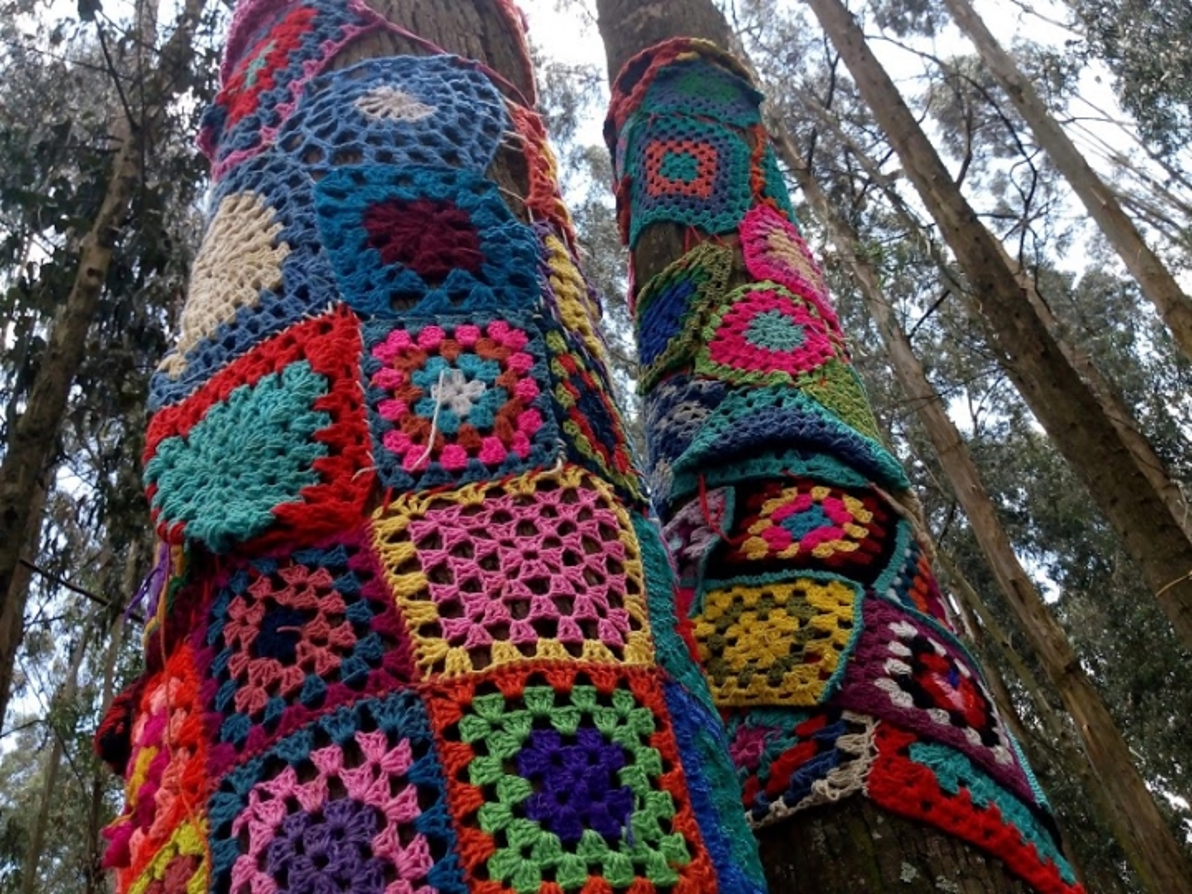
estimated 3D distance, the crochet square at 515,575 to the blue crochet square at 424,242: 1.0 ft
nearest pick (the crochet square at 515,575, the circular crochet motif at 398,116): The crochet square
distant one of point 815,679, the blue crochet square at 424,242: Point 815,679
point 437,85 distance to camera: 4.9 ft
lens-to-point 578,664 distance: 4.0 ft
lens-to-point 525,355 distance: 4.5 ft
